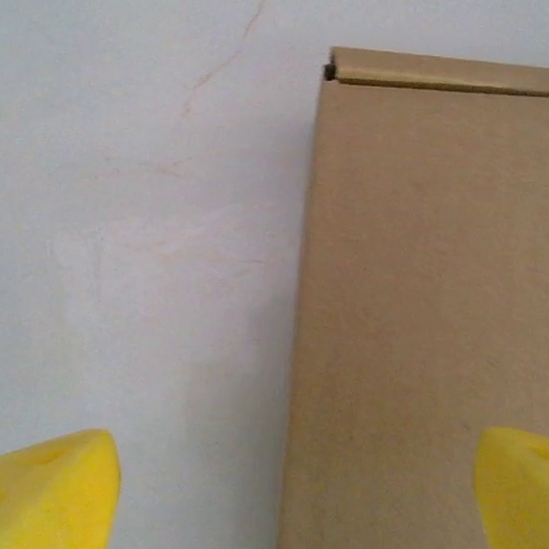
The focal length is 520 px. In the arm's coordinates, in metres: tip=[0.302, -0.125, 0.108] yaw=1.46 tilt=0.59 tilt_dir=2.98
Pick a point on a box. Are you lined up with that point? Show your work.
Box: at (496, 277)
Going straight down, the gripper lands at: (287, 397)
Offset right in the image ≈ 0.059 m
Offset up in the image ≈ 0.037 m
Image right, in the arm's axes = (cos(yaw), sin(yaw)) = (cos(1.46), sin(1.46)) = (0.111, 0.994)
Image up, in the arm's axes = (-sin(yaw), cos(yaw)) = (-0.994, 0.111)
Move = offset right * image right + offset up * image up = 0.059 * (0.111, 0.994) + 0.037 * (-0.994, 0.111) = (-0.030, 0.063) m
New position = tip + move = (0.302, -0.125) + (-0.030, 0.063) = (0.272, -0.062) m
Length of the move = sqrt((-0.030)^2 + 0.063^2) = 0.070 m
Lined up (within 0.02 m)? 0.070 >= 0.02, so no
